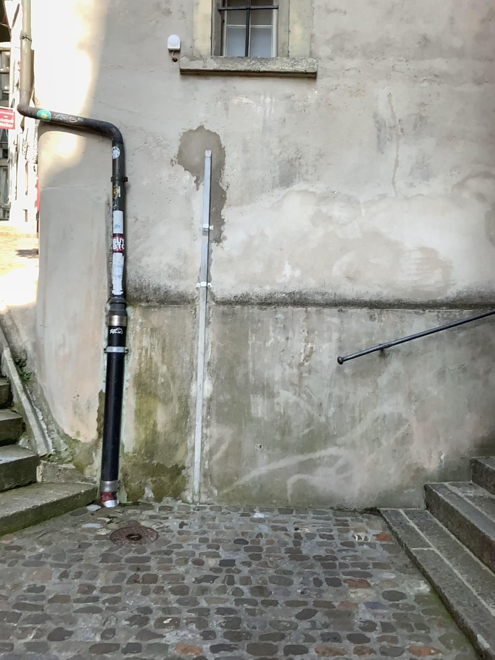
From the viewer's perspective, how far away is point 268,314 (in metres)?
3.62

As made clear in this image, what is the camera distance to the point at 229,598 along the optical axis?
7.91ft

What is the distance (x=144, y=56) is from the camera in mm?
3707

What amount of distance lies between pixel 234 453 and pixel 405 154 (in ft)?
7.54

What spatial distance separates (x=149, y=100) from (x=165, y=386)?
6.33ft

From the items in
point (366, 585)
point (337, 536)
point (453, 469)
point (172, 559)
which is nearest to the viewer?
point (366, 585)

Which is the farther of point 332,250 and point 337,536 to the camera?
point 332,250

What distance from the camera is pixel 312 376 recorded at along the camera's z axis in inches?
141

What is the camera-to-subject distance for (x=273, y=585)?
2523 millimetres

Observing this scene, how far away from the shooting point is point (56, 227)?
12.3 ft

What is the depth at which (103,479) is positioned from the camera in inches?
137

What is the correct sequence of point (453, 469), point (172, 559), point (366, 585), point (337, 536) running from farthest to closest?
point (453, 469) → point (337, 536) → point (172, 559) → point (366, 585)

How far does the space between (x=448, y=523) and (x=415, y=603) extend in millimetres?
766

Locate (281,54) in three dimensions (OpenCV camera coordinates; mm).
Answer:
(219, -1846, 3711)

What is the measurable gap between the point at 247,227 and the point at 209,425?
1.34 metres

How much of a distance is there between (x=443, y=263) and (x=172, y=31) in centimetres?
239

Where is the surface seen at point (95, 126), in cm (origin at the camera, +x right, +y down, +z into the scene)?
(-103, -136, 371)

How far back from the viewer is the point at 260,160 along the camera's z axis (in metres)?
3.72

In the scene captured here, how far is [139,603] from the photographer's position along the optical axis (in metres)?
2.35

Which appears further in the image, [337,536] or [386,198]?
[386,198]

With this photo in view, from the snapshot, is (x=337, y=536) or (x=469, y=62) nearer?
(x=337, y=536)

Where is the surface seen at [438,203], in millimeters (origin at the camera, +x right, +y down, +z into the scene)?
(1282, -840, 3719)

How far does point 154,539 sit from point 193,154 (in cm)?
242
